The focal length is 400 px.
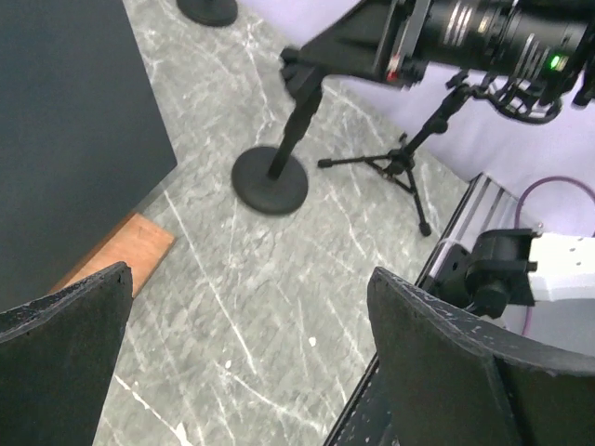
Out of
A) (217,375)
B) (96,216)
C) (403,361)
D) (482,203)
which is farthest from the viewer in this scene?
(482,203)

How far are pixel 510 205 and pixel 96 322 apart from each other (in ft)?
2.53

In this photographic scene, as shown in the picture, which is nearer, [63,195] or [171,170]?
[63,195]

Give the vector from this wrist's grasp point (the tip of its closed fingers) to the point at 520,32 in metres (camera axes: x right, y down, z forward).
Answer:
(0.174, -0.153, 0.146)

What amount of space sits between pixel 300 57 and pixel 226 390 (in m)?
0.34

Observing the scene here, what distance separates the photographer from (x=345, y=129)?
0.68 metres

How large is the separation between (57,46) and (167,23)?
391 mm

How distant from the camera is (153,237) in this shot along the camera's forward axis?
0.46 metres

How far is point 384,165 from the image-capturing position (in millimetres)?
672

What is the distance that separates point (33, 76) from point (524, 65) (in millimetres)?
373

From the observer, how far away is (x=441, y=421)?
0.303 feet

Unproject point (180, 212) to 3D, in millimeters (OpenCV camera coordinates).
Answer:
(-148, -14, 498)

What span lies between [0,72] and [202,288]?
285 mm

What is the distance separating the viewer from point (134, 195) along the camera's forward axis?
1.439 ft

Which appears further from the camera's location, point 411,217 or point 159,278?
point 411,217

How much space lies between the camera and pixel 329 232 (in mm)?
568

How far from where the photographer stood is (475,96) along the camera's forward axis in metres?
0.52

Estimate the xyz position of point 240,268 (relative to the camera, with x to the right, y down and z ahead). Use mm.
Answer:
(-72, 56, 493)

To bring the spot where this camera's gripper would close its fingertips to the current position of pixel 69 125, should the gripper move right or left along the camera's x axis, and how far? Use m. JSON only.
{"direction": "left", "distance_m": 0.184}

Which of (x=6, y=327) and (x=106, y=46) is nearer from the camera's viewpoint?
(x=6, y=327)

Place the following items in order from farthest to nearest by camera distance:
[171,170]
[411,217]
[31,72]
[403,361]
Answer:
1. [411,217]
2. [171,170]
3. [31,72]
4. [403,361]

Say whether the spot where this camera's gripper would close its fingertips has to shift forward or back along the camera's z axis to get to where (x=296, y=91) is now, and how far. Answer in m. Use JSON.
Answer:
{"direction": "forward", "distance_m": 0.229}

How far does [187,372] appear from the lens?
41.3 cm

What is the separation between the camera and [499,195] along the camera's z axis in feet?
2.44

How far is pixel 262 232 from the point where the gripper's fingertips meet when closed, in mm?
382

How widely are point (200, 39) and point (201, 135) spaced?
20.6 centimetres

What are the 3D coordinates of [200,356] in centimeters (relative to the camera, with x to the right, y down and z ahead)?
(-10.6, 14.5, 42.7)
